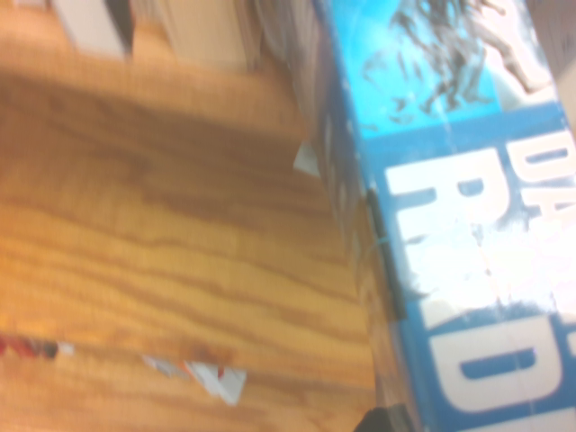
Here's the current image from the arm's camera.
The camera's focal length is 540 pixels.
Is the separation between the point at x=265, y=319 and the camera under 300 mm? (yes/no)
no
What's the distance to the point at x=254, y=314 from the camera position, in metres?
0.502 m
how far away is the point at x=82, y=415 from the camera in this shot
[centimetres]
70.7 cm
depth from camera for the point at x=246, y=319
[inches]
19.6 in
